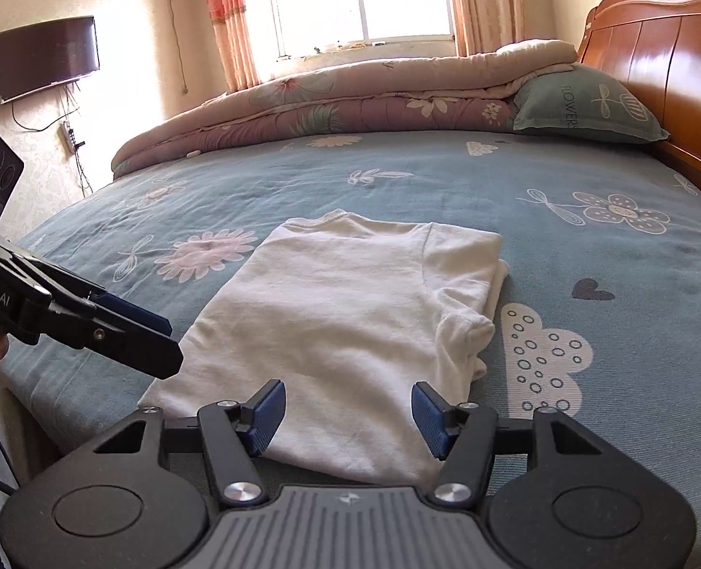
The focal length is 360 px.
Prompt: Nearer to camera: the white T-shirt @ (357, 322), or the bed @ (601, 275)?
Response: white T-shirt

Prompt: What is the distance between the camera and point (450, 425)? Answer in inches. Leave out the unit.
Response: 4.0

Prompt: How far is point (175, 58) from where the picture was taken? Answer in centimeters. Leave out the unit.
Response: 214.2

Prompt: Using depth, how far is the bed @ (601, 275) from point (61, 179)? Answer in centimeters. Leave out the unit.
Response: 228.1

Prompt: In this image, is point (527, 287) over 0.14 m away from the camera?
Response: Yes

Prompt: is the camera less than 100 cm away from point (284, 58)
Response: No

